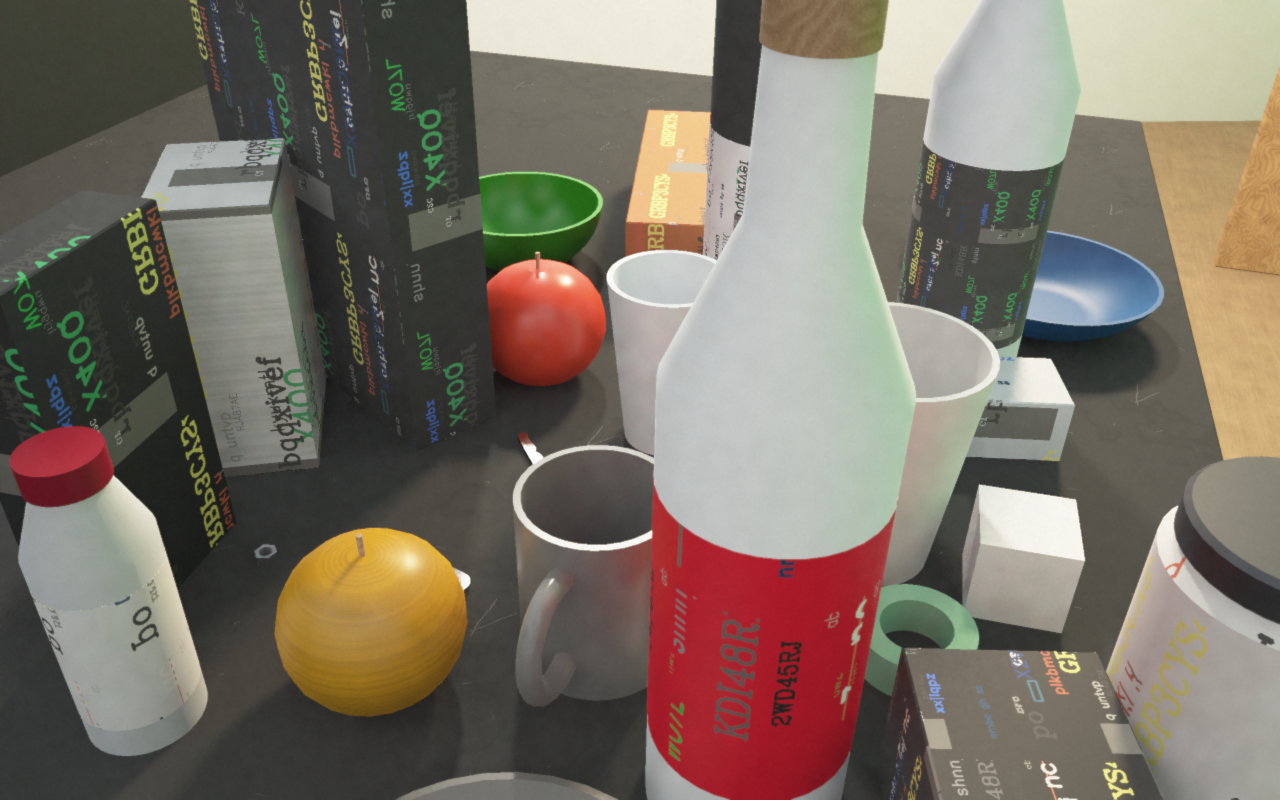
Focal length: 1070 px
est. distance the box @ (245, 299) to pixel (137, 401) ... 0.09 meters.
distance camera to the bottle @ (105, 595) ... 0.38 meters.
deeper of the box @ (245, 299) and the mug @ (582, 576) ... The box.
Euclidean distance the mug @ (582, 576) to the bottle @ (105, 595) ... 0.17 meters.
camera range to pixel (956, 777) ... 0.34 meters.
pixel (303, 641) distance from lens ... 0.41 meters.
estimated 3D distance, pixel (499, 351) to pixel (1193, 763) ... 0.41 meters.
